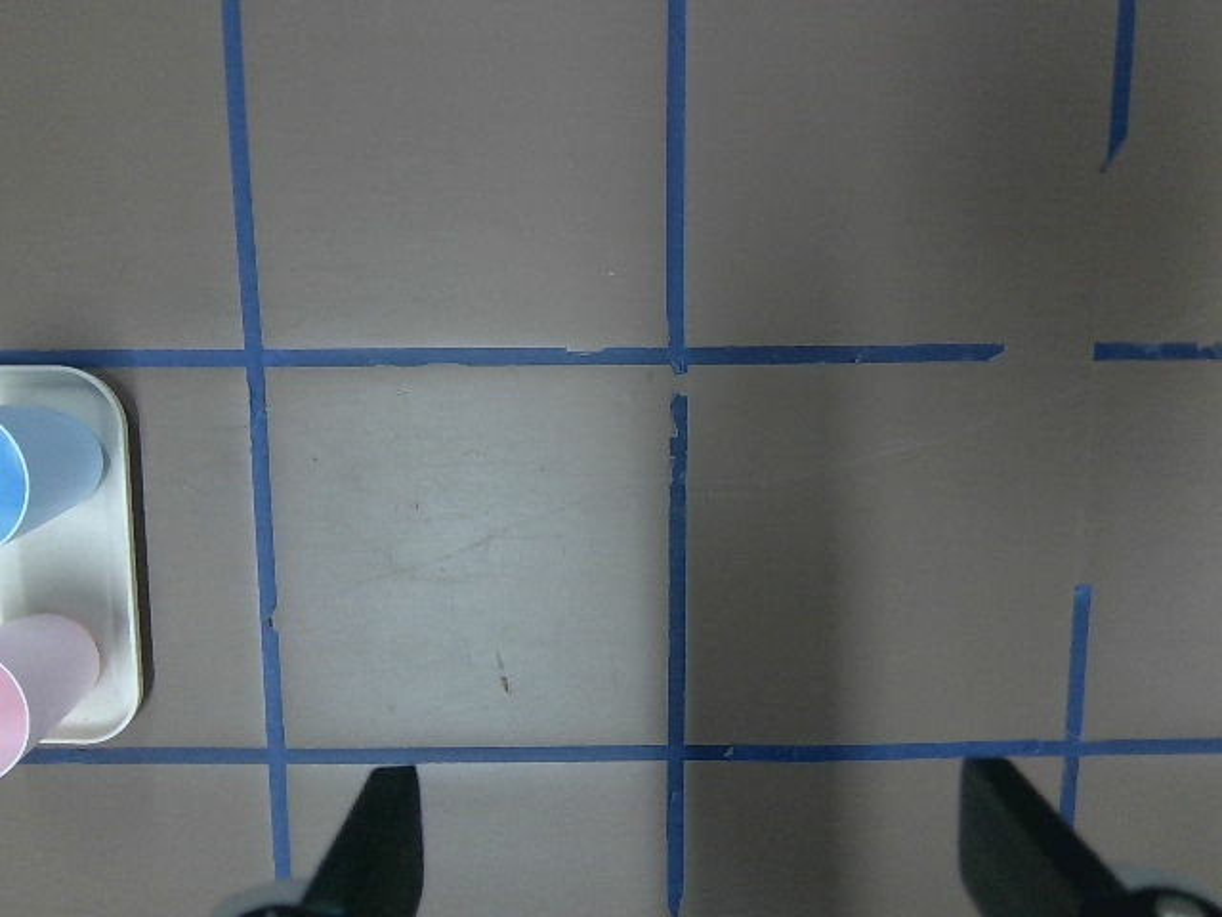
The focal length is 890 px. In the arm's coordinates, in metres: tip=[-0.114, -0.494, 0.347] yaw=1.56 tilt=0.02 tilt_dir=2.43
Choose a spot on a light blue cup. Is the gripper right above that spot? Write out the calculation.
Light blue cup: at (52, 459)
Going straight down, the gripper lands at: (634, 501)
Gap right in the image ≈ -0.295 m
Gap up in the image ≈ 0.037 m
Image right, in the arm's axes = (cos(yaw), sin(yaw)) = (cos(1.56), sin(1.56)) = (0.011, 1.000)
Image up, in the arm's axes = (-sin(yaw), cos(yaw)) = (-1.000, 0.011)
Move = gap right × image right + gap up × image up = -0.295 × (0.011, 1.000) + 0.037 × (-1.000, 0.011) = (-0.040, -0.295) m
Goal = tip + move = (-0.114, -0.494) + (-0.040, -0.295) = (-0.154, -0.789) m
Length of the move = √((-0.040)² + (-0.295)²) = 0.298 m
Lined up (within 0.02 m)? 0.298 ≥ 0.02, so no
